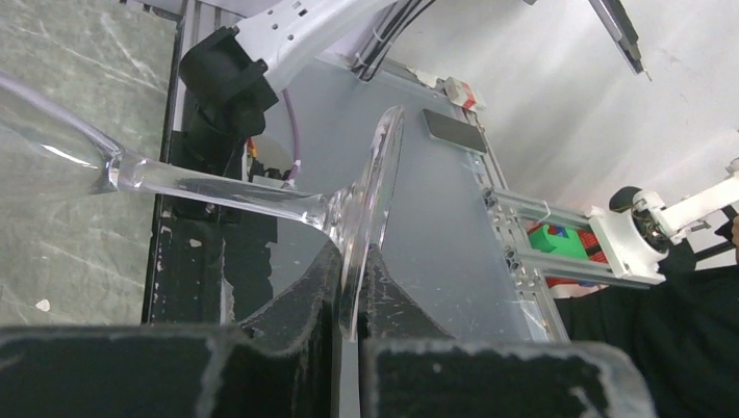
> Under 100 centimeters from the camera, the point at [578, 176]?
A. No
B. Yes
A.
> Need the farther of the point at [588, 316] and the point at [78, 249] from the camera.
A. the point at [78, 249]
B. the point at [588, 316]
B.
> Looking at this photo, what's the depth of the point at [492, 210]?
A. 76.5 centimeters
B. 165.8 centimeters
A.
> is the point at [133, 283] closer than 90 centimeters to the camera
A. No
B. Yes
B.
> I want to know how far the point at [196, 308] is from the camera.
A. 152.4 centimeters
B. 80.0 centimeters
C. 42.0 centimeters
C.
